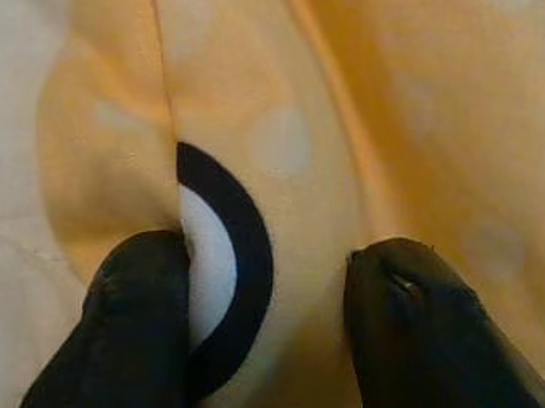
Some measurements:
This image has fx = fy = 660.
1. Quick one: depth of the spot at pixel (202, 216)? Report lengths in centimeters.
8
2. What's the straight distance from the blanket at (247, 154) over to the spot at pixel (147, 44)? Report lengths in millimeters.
23
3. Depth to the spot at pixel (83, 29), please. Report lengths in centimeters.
10
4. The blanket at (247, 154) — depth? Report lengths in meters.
0.09
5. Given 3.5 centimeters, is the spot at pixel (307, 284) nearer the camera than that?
No.
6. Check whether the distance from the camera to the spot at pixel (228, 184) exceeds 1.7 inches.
Yes.
